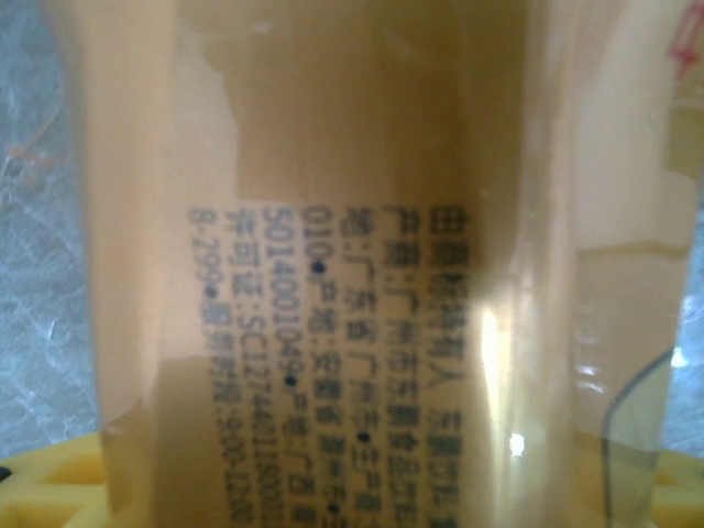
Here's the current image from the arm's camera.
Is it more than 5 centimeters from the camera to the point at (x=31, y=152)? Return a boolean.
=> True
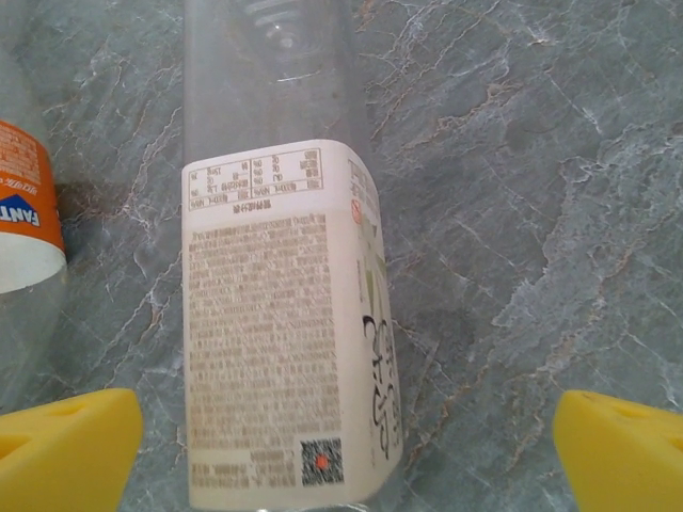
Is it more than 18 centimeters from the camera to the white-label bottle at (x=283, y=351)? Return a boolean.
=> False
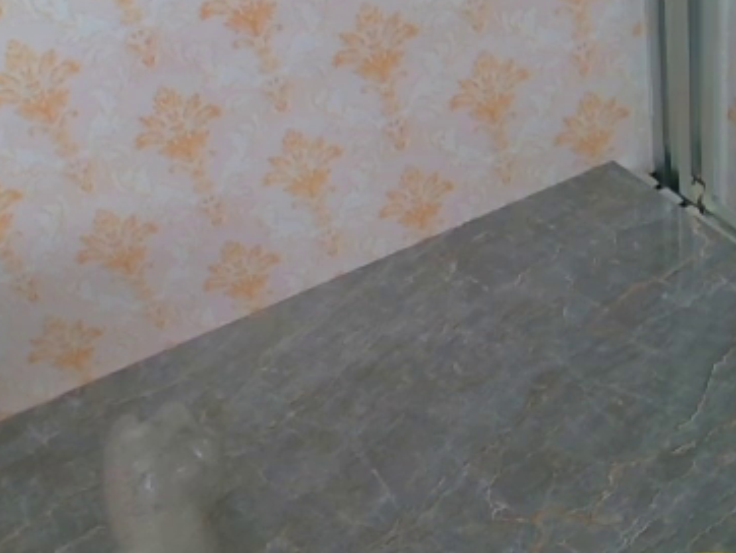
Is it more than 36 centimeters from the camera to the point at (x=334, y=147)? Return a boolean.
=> True
